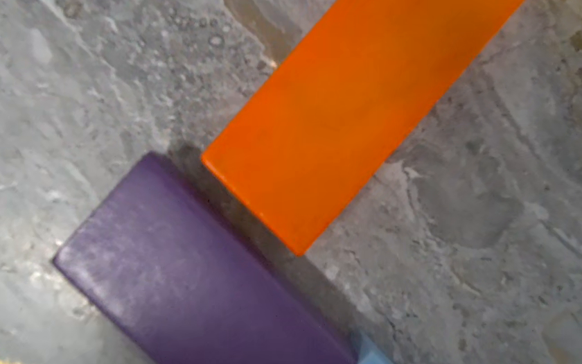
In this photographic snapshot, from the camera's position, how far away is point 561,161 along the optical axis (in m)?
0.12

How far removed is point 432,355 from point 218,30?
3.53 inches

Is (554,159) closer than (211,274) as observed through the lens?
No

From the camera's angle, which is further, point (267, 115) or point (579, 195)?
point (579, 195)

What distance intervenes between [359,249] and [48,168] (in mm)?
74

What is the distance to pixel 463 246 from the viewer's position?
11.5cm

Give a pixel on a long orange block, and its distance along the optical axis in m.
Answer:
[386, 30], 0.098 m

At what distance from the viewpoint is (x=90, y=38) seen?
0.350 feet

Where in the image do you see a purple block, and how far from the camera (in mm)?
[206, 305], 95 mm

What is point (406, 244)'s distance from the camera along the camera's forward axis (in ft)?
0.37

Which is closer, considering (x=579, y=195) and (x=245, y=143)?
(x=245, y=143)

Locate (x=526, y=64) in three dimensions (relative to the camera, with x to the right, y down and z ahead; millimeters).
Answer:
(58, -27, 115)

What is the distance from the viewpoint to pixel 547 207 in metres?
0.12

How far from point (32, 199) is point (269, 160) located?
2.18 inches

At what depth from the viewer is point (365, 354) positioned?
9.9 cm

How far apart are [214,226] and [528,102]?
0.08 metres

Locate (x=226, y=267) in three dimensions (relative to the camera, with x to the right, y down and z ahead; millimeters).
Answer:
(-13, 16, 95)

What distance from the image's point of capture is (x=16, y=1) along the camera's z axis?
105 millimetres

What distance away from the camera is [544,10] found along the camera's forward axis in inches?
4.54
